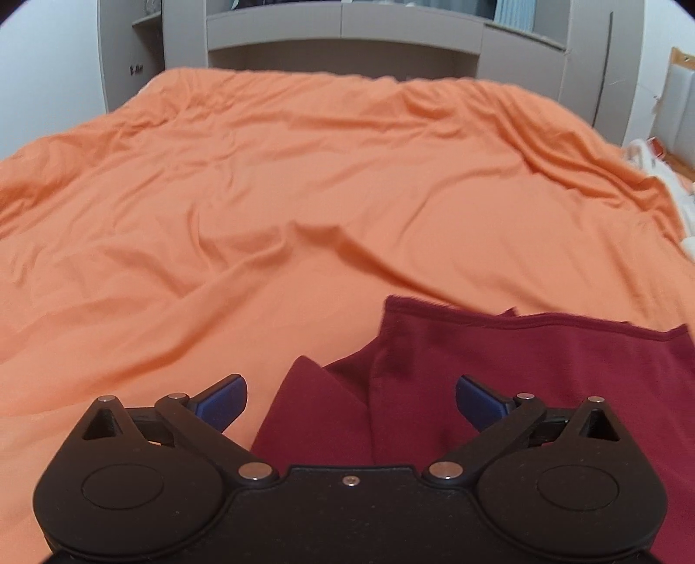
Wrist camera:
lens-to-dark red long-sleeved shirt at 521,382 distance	203 mm
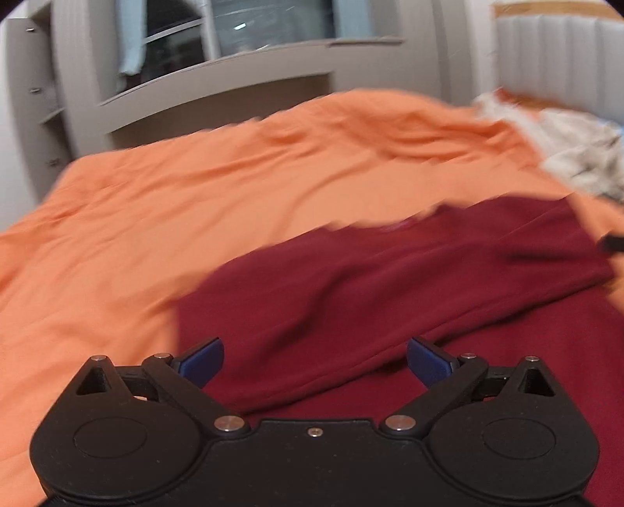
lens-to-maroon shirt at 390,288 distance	254 mm
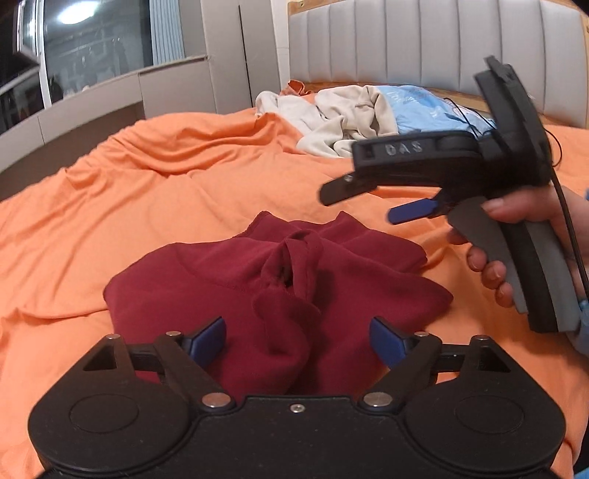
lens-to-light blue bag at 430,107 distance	554 mm
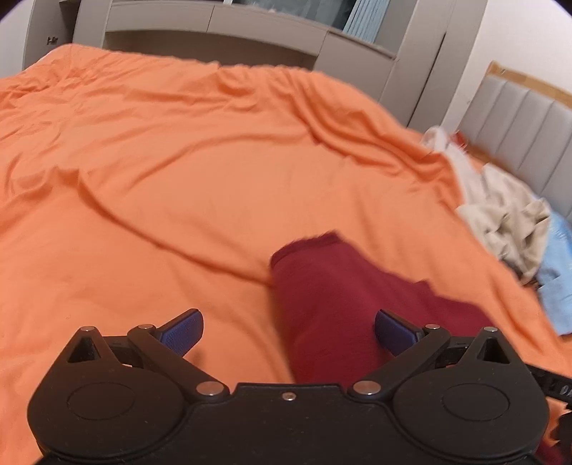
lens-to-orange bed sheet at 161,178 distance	318 mm
